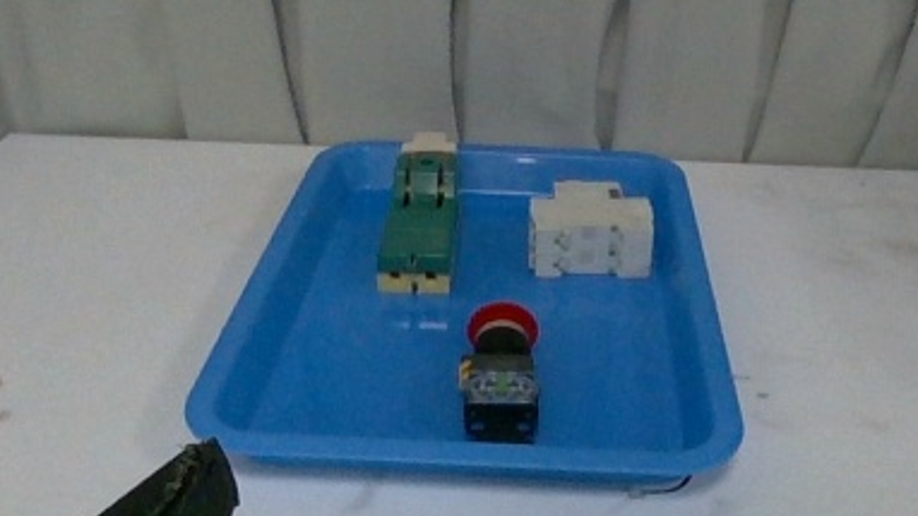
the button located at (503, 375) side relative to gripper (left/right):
left
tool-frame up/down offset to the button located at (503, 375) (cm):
22 down
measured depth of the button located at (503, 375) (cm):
47
